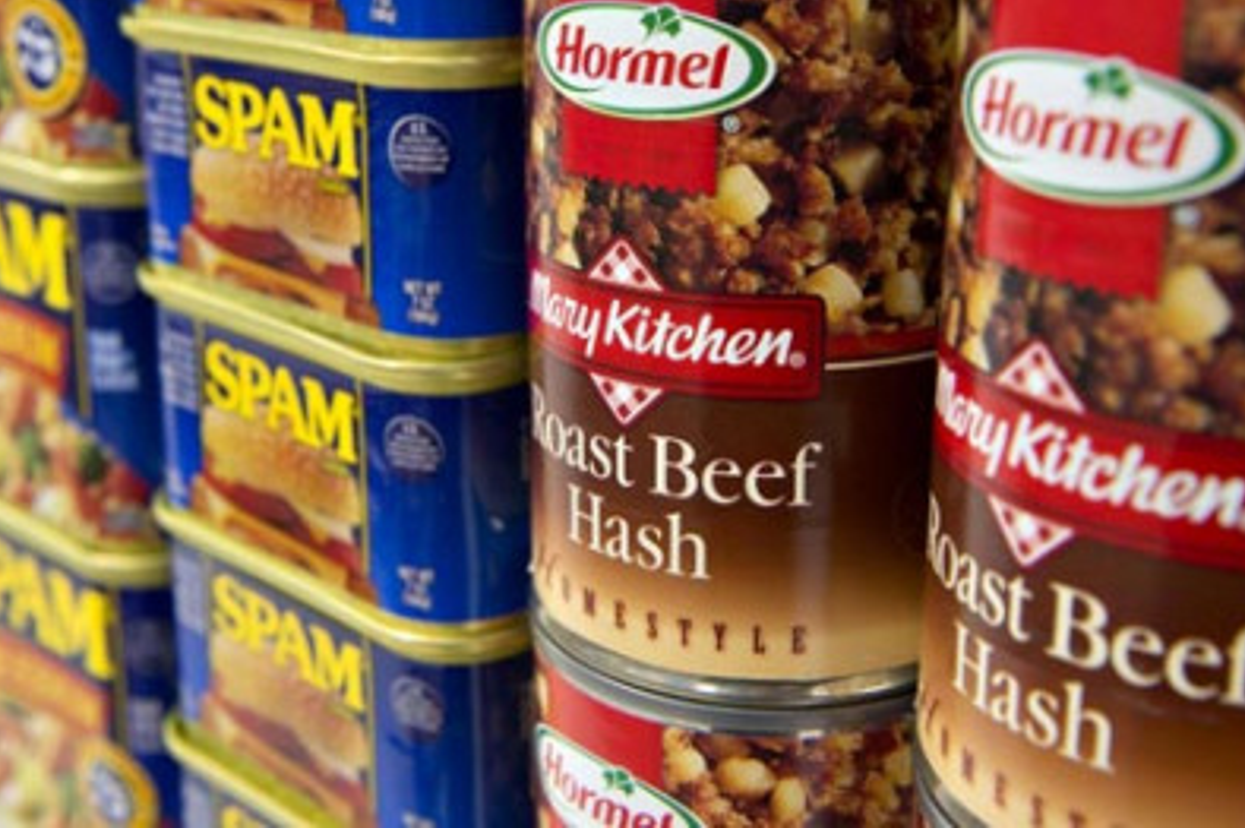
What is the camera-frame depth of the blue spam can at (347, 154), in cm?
32.3
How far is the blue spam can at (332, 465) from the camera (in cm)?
33.5
